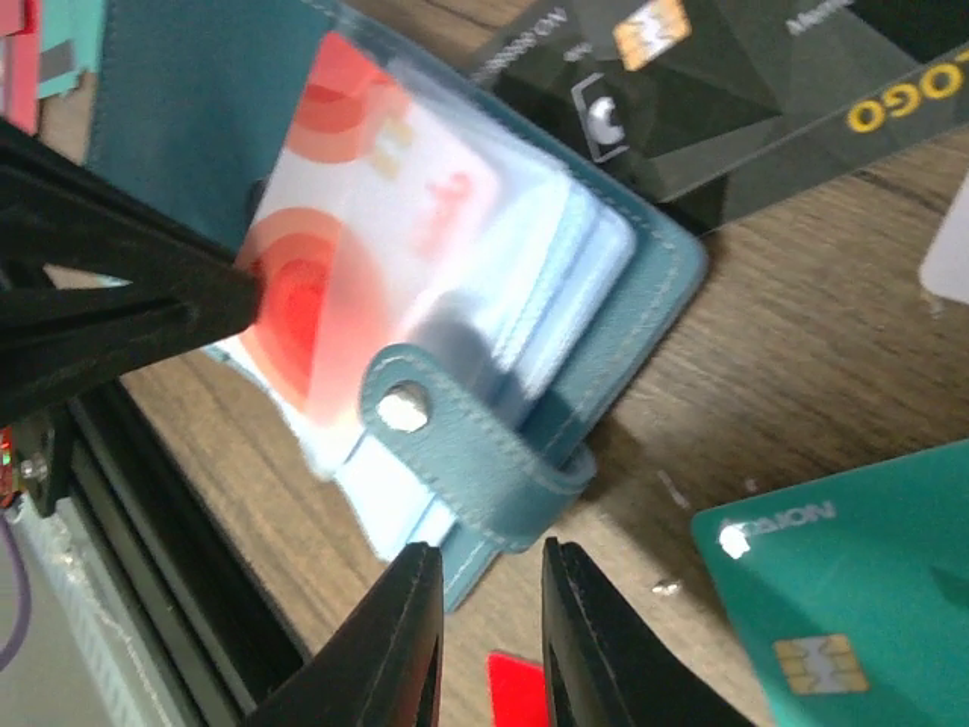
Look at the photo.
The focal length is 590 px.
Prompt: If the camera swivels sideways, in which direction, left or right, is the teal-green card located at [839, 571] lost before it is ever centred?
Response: left

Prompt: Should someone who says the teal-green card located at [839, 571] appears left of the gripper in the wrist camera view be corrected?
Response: yes

